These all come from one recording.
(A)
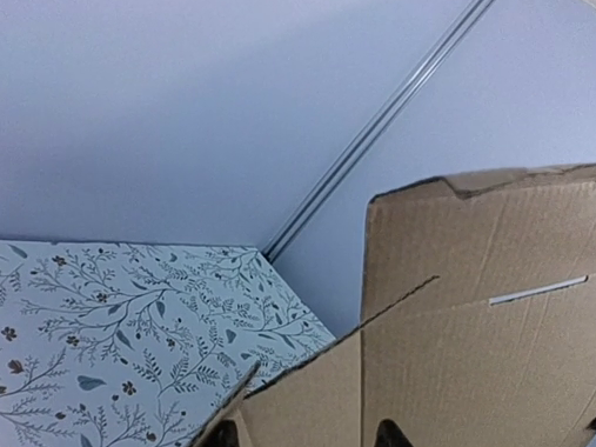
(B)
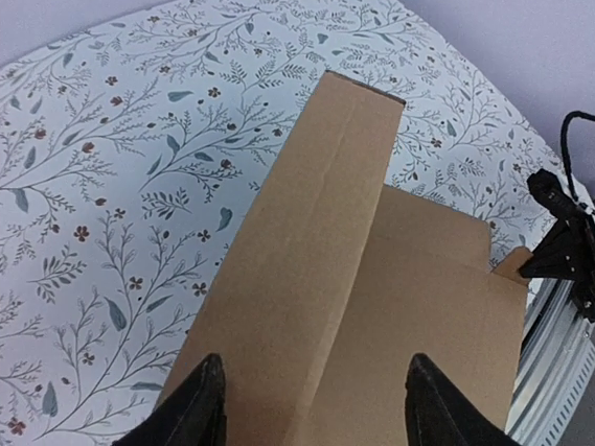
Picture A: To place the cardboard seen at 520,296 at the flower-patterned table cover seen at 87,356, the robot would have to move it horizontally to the left in the image.
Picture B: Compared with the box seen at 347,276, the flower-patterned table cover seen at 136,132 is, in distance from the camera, farther.
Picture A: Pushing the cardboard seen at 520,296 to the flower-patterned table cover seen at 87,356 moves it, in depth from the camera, farther
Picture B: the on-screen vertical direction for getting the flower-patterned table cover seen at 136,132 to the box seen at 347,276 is down
